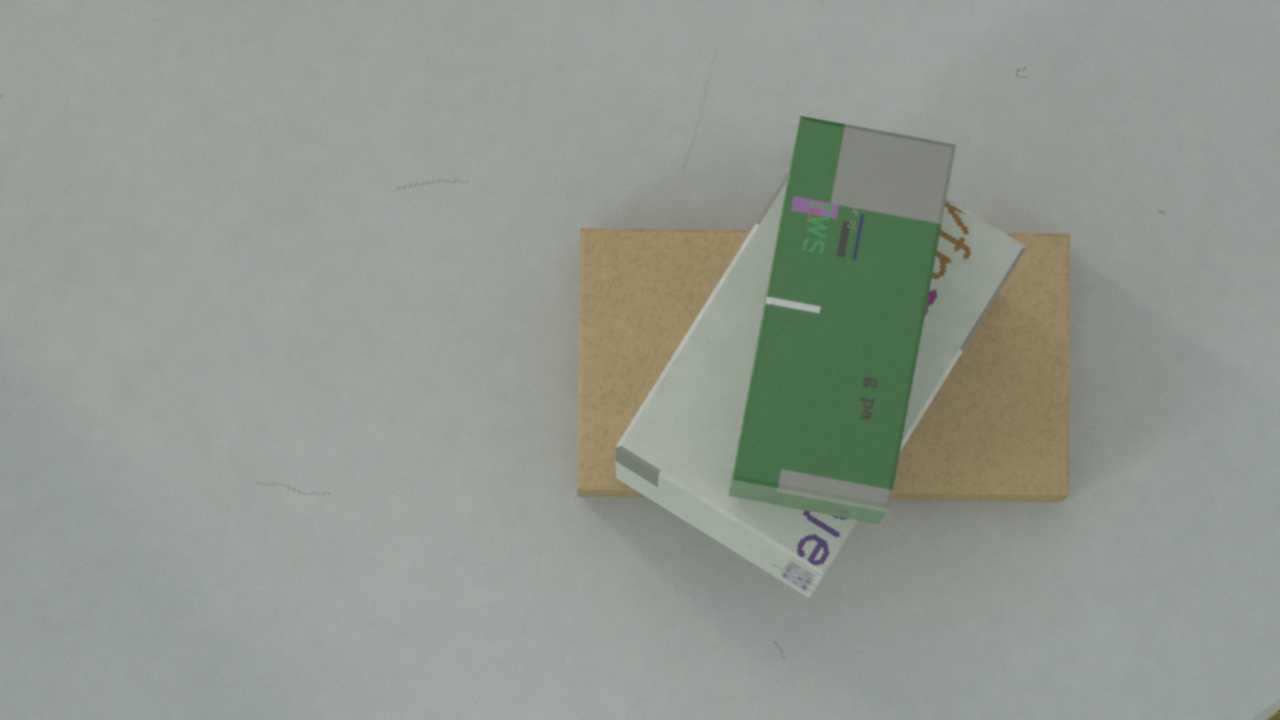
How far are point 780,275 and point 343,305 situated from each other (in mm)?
160

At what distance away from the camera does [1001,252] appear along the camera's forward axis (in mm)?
952

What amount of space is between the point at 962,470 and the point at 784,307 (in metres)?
0.12

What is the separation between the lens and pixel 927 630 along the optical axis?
103.7 cm

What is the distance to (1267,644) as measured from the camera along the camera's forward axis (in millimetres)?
1037

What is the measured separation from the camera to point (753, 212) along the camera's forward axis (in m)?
1.05

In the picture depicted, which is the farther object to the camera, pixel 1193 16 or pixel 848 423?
pixel 1193 16

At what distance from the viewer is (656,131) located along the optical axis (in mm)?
1048

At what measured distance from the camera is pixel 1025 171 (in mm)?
1048

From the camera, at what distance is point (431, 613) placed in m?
1.04

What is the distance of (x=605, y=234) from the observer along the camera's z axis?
1.02 metres

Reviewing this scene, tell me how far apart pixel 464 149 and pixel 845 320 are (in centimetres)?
16.2

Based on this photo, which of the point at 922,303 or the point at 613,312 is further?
the point at 613,312

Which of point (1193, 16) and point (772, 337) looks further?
point (1193, 16)

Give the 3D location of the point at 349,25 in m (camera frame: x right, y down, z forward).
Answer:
(-0.062, -0.072, 1.050)

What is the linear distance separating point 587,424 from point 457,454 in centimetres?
3.5

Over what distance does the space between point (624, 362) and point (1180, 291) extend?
0.398ft

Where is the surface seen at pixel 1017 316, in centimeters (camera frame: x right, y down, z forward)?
(7.9, -0.9, 102.4)

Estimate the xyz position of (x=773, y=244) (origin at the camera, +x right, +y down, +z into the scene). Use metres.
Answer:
(0.026, -0.022, 0.952)

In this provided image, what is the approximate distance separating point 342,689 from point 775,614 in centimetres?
9.3

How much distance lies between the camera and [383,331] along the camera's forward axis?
3.423 feet
